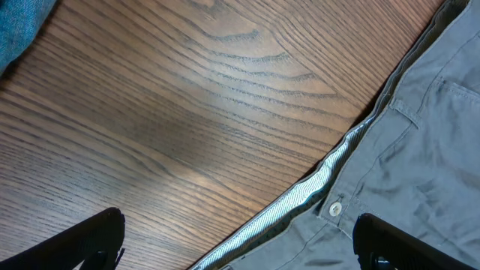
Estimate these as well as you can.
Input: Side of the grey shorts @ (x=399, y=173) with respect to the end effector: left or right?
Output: Right
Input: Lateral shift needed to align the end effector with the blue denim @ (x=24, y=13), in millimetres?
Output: 116mm to the left
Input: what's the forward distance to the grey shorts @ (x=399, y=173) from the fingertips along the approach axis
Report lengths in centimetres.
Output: 15.5cm
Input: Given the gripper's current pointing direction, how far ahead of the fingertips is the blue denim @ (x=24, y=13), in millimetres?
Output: 75mm
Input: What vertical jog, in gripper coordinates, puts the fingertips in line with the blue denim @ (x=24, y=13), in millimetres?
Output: 74mm up
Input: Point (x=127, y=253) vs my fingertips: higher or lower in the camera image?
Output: Lower
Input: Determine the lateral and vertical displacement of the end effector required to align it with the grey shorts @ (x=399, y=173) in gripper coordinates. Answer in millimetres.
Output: 179mm to the right, then 85mm down
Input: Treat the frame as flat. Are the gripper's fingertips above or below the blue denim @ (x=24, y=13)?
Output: Below
